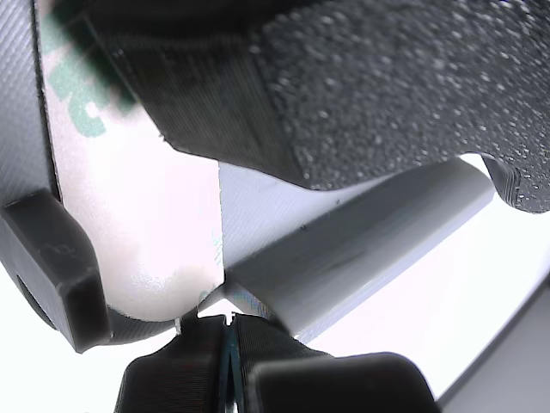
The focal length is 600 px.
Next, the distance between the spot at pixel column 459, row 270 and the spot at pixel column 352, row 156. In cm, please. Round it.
38 centimetres.

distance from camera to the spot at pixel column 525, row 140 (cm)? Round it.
7 centimetres.

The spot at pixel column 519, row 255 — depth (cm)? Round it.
57 centimetres.

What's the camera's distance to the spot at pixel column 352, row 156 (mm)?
69 millimetres.

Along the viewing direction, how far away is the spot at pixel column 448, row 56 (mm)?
58 millimetres.

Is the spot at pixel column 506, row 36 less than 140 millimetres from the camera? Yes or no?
Yes.

